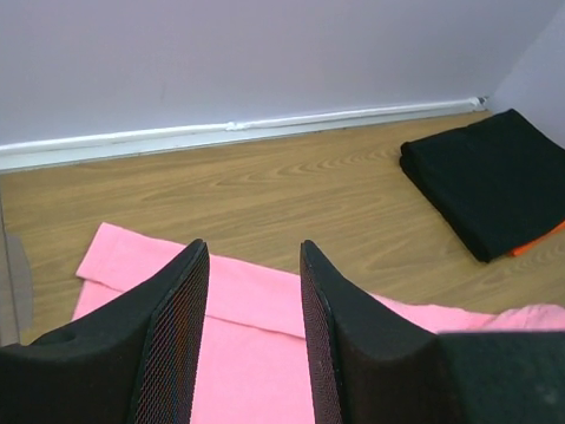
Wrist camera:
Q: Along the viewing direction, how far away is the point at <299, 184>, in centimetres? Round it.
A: 65
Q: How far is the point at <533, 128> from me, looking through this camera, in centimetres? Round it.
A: 82
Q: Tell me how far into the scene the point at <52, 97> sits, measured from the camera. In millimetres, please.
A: 530
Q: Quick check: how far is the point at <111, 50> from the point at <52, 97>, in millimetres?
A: 94
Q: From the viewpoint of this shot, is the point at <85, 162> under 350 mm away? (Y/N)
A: N
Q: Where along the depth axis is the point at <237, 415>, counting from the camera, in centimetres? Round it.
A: 45
